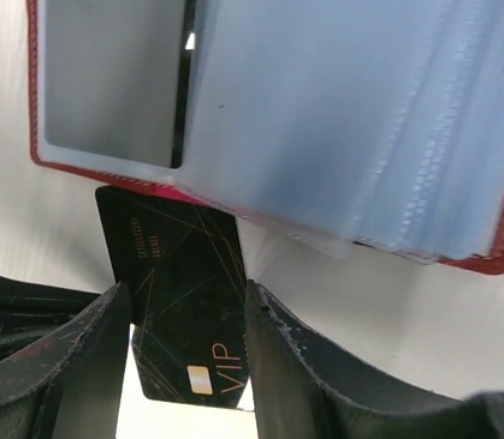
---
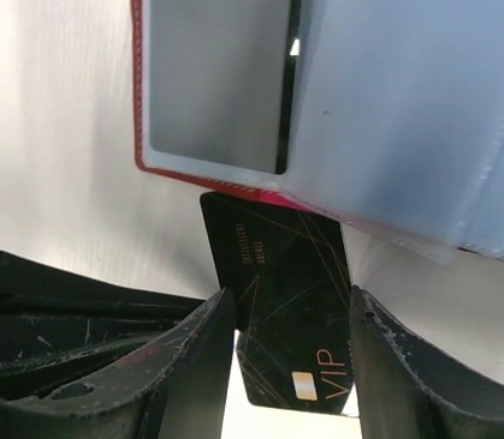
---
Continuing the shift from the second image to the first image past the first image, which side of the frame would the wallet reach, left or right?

left

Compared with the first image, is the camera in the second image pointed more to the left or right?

left

